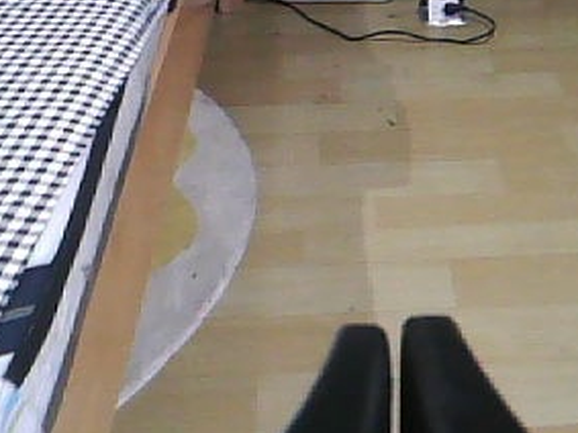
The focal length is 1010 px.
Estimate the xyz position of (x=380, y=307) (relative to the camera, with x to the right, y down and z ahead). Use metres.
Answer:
(0.144, 0.142, 1.585)

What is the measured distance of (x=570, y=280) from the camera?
161.3cm

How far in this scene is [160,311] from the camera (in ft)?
5.23

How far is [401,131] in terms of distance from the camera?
6.700ft

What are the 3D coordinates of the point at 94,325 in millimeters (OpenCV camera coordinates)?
(-186, 105, 1022)

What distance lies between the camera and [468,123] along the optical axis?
206.3cm

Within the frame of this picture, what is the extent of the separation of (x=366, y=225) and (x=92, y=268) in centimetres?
81.9

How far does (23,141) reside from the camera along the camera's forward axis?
1080 mm

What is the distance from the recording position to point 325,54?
2.37 m

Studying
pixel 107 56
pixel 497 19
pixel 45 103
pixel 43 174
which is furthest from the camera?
pixel 497 19

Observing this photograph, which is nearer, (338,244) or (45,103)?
(45,103)

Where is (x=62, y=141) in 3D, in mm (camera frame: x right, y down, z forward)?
(-234, -79, 1084)

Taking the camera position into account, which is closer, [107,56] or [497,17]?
[107,56]

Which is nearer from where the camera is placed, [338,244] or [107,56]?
[107,56]

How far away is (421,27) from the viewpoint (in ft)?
8.13

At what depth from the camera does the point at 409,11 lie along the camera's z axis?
2558 millimetres

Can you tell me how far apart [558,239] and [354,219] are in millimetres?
358

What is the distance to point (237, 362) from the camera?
1501 mm

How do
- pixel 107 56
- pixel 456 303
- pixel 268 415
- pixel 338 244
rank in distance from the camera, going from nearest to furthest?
pixel 107 56 → pixel 268 415 → pixel 456 303 → pixel 338 244

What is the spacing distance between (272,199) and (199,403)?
51.5 centimetres

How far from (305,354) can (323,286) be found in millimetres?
161

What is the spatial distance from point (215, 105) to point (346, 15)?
58.0 centimetres

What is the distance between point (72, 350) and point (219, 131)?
1148 mm
